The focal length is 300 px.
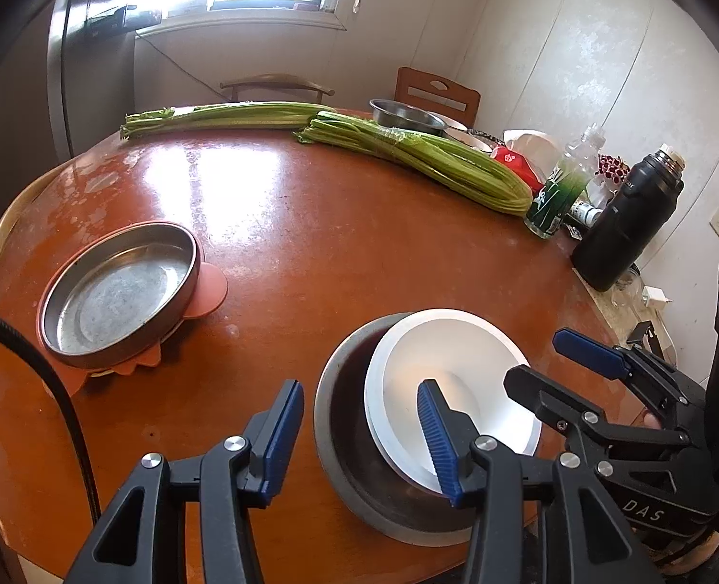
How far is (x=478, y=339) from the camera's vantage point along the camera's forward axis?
17.2cm

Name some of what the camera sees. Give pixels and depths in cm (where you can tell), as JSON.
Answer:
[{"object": "white bowl", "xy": [462, 359], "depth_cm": 17.8}, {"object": "grey metal bowl", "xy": [342, 426], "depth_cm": 13.6}, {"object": "black thermos", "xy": [624, 225]}, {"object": "brown table", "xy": [294, 245], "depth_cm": 27.3}, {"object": "shallow metal plate", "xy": [117, 288], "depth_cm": 17.1}, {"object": "green bottle", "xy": [558, 197], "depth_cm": 38.0}]

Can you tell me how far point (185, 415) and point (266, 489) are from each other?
0.124 m

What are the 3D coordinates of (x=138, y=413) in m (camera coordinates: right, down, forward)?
(-0.146, 0.077, 0.140)

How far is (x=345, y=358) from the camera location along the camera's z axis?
0.157m

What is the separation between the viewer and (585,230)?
20.54 inches

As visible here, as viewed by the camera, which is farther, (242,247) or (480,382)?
(242,247)

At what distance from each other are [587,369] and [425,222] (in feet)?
0.903

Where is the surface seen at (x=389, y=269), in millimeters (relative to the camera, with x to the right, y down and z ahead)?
(29, -22, 283)

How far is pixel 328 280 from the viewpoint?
25.5 centimetres

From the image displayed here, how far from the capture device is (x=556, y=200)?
15.11 inches

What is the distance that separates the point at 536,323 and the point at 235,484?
0.327 m

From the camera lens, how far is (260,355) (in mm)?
194

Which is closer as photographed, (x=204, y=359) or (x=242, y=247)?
(x=204, y=359)

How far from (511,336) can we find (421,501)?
201 mm

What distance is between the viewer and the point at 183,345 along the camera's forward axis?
7.14 inches

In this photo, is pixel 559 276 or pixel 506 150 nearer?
pixel 559 276

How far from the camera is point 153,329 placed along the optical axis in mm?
135
